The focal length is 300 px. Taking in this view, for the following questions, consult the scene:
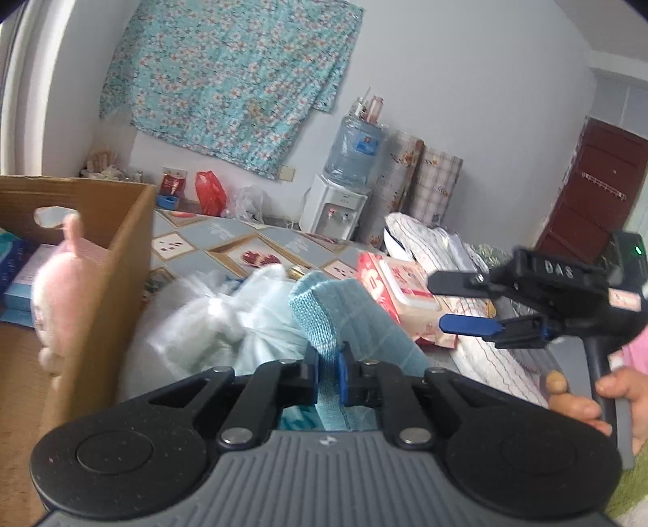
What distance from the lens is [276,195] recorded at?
1853 millimetres

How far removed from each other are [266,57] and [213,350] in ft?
5.852

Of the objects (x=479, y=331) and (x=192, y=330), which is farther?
(x=479, y=331)

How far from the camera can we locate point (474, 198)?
2110mm

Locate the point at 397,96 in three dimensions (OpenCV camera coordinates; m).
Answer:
(0.442, -1.115, 1.624)

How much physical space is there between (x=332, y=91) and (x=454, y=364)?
1696 mm

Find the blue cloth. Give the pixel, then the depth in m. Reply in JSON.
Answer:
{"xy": [319, 320], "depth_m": 0.136}

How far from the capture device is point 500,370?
329 mm

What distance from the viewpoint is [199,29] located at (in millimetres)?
1184

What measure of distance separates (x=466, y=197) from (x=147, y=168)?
7.381 feet

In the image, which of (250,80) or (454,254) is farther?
(250,80)

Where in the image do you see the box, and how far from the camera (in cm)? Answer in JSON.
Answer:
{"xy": [117, 251], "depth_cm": 19.0}

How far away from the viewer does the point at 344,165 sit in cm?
161.8

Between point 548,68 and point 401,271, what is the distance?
106.10 inches

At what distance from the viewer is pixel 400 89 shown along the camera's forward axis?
63.20 inches

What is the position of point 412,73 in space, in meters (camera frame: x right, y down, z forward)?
(0.540, -1.276, 1.556)

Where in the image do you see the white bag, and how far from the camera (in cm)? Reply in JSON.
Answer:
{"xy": [211, 320], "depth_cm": 18.0}

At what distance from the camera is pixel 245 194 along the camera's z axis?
1693mm

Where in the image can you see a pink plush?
(65,279)

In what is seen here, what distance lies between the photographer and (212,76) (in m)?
1.365

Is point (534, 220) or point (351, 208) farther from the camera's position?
point (534, 220)
